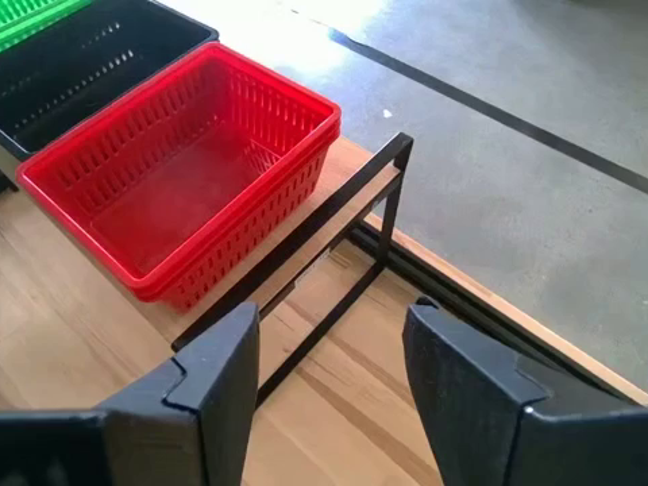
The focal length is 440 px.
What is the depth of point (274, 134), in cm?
30.5
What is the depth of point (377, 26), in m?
2.19
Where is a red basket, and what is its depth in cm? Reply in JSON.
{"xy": [184, 189], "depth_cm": 30.7}
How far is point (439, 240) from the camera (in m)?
1.49
